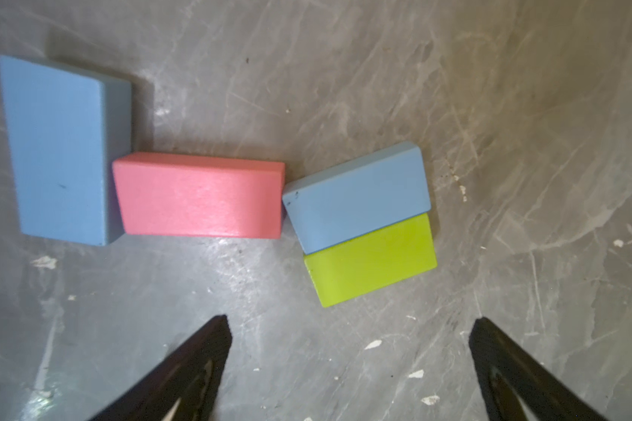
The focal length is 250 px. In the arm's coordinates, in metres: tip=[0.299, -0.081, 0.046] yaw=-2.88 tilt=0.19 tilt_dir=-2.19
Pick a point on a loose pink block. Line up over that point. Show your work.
Loose pink block: pixel (198, 196)
Spot straight below the gripper: (336, 280)
Offset right in the picture ≈ -0.055 m
Offset up in the picture ≈ 0.044 m
Picture right, in the arm's axes = (cos(yaw), sin(yaw)) = (cos(-2.88), sin(-2.88)) = (-0.966, -0.259)
Picture up, in the arm's axes = (-sin(yaw), cos(yaw)) = (0.259, -0.966)
Move = offset right · picture right + offset up · picture up = -0.055 · (-0.966, -0.259) + 0.044 · (0.259, -0.966) = (0.065, -0.028) m
New position = tip + move = (0.299, -0.081) + (0.065, -0.028) = (0.364, -0.109) m
Distance to move = √(0.065² + (-0.028)²) = 0.071 m
Lined up already (within 0.02 m)? 0.071 ≥ 0.02, so no
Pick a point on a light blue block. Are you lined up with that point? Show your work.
Light blue block: pixel (358, 196)
Spot straight below the gripper: (336, 280)
Offset right in the picture ≈ 0.010 m
Offset up in the picture ≈ 0.040 m
Picture right, in the arm's axes = (cos(yaw), sin(yaw)) = (cos(-2.88), sin(-2.88)) = (-0.966, -0.259)
Picture up, in the arm's axes = (-sin(yaw), cos(yaw)) = (0.259, -0.966)
Move = offset right · picture right + offset up · picture up = 0.010 · (-0.966, -0.259) + 0.040 · (0.259, -0.966) = (0.001, -0.041) m
New position = tip + move = (0.299, -0.081) + (0.001, -0.041) = (0.300, -0.122) m
Distance to move = √(0.001² + (-0.041)²) = 0.041 m
Lined up (within 0.02 m)? 0.041 ≥ 0.02, so no
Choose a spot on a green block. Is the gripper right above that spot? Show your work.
Green block: pixel (374, 267)
Spot straight below the gripper: (336, 280)
Offset right in the picture ≈ 0.018 m
Offset up in the picture ≈ 0.006 m
Picture right, in the arm's axes = (cos(yaw), sin(yaw)) = (cos(-2.88), sin(-2.88)) = (-0.966, -0.259)
Picture up, in the arm's axes = (-sin(yaw), cos(yaw)) = (0.259, -0.966)
Move = offset right · picture right + offset up · picture up = 0.018 · (-0.966, -0.259) + 0.006 · (0.259, -0.966) = (-0.016, -0.010) m
New position = tip + move = (0.299, -0.081) + (-0.016, -0.010) = (0.283, -0.091) m
Distance to move = √((-0.016)² + (-0.010)²) = 0.019 m
Lined up (within 0.02 m)? 0.019 < 0.02, so yes
